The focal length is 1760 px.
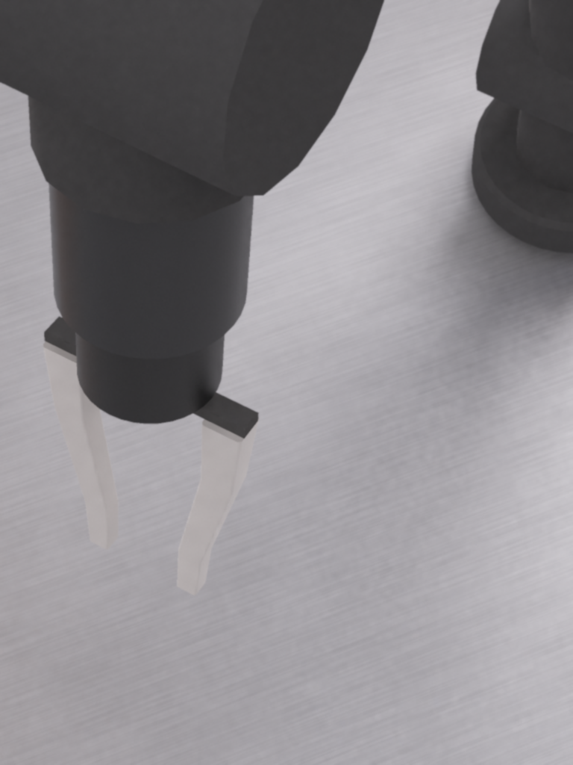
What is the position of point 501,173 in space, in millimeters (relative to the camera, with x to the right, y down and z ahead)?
(147, -143, 1209)

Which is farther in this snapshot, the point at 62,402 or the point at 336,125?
the point at 336,125

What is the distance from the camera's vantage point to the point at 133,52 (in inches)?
19.26

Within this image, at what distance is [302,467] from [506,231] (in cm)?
22.7

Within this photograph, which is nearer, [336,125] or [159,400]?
[159,400]

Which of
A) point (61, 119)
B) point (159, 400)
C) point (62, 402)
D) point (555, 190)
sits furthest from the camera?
point (555, 190)

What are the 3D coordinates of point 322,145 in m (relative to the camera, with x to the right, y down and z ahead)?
(0.026, -0.170, 1.267)

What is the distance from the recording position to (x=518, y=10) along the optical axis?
1.09 metres

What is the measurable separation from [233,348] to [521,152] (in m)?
0.24

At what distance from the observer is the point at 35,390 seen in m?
1.18

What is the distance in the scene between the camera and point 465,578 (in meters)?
1.11

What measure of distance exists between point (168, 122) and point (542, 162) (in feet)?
2.36

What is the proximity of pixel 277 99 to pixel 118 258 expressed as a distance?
9.5cm

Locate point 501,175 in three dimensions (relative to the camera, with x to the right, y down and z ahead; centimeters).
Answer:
(14.7, -14.1, 120.8)

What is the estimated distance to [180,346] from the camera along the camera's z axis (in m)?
0.62

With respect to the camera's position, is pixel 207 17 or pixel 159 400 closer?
pixel 207 17

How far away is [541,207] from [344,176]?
147 mm

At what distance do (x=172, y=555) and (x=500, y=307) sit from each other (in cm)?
28.2

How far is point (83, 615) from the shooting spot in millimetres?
1104

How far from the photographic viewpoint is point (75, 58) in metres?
0.50

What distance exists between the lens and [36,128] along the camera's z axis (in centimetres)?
56.4

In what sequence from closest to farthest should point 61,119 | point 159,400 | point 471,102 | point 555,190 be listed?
1. point 61,119
2. point 159,400
3. point 555,190
4. point 471,102

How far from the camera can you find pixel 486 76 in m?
1.12
